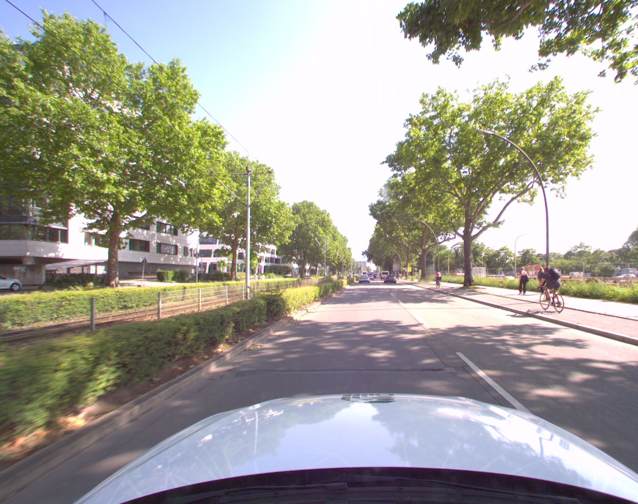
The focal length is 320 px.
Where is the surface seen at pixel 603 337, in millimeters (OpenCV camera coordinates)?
(7039, 2066, 6935)

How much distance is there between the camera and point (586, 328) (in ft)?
25.5

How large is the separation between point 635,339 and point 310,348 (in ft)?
23.7

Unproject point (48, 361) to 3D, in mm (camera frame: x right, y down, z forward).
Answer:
(-2398, 989, 3233)

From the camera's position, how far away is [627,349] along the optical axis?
5.71m

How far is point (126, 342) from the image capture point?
162 inches

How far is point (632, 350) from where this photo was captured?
557cm

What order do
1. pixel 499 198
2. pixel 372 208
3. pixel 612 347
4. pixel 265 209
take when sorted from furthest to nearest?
pixel 372 208 → pixel 265 209 → pixel 499 198 → pixel 612 347

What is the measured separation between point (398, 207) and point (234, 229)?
31.1 m

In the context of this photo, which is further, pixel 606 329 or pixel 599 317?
pixel 599 317

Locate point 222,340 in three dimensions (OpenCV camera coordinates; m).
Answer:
(-1.83, 1.74, 6.58)

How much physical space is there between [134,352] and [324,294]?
16724 mm

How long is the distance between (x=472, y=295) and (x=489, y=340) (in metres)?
13.8

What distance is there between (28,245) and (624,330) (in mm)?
46755

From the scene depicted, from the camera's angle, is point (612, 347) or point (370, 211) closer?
point (612, 347)

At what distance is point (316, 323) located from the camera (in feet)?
33.6

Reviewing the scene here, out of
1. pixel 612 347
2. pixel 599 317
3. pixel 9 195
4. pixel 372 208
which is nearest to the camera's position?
pixel 612 347

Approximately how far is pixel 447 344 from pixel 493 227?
23.5 meters

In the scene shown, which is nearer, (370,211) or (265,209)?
(265,209)

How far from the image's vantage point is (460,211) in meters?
28.2

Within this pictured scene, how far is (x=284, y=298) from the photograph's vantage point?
10869mm

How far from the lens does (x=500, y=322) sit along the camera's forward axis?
9518 millimetres

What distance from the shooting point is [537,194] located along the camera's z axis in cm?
2923
